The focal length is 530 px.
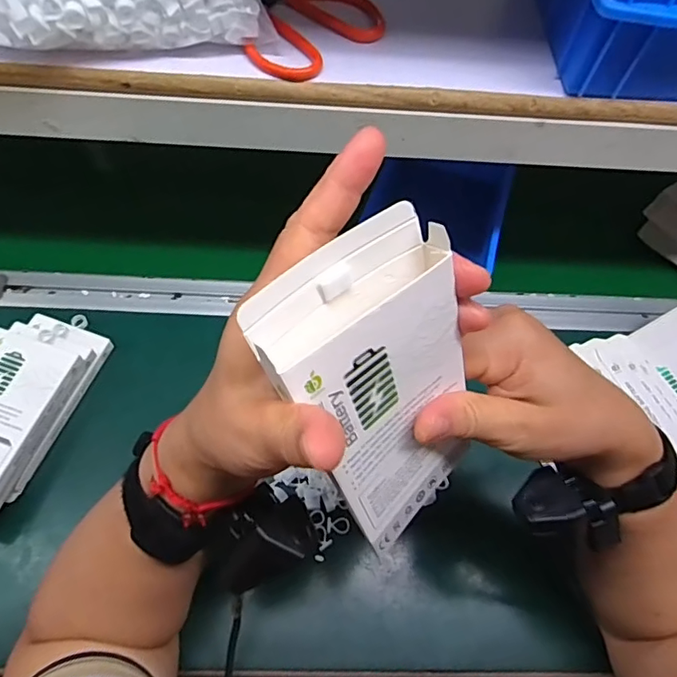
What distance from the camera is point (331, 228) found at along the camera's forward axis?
0.634 feet

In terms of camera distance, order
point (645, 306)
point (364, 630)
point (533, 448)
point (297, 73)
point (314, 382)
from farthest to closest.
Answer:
point (645, 306)
point (364, 630)
point (297, 73)
point (533, 448)
point (314, 382)

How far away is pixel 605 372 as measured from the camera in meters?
0.48

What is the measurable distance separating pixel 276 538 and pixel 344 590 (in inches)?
7.13

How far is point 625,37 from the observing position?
312 mm

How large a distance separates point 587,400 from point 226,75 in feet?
0.95

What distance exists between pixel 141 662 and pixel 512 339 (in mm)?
274

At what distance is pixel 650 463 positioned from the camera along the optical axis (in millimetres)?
272

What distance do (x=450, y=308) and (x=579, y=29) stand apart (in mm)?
237

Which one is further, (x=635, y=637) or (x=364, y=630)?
(x=364, y=630)

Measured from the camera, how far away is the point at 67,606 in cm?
29.6

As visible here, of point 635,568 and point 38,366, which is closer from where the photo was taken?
point 635,568

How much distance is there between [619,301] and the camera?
555 mm

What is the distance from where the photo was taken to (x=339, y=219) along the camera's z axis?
0.636 feet

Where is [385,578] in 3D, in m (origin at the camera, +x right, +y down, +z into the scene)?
(0.037, 0.188, 0.412)

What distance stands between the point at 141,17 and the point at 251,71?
2.73 inches

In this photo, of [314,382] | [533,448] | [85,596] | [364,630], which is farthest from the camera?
[364,630]

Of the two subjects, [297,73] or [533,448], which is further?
[297,73]

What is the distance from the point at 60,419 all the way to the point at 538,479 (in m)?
0.38

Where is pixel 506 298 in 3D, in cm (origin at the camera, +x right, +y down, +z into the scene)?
(17.4, -4.1, 54.5)

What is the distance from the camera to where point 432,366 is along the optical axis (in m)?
0.22

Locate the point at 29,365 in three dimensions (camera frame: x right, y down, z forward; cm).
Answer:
(-25.5, 2.2, 43.4)

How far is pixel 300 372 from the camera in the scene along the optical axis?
17.5 cm
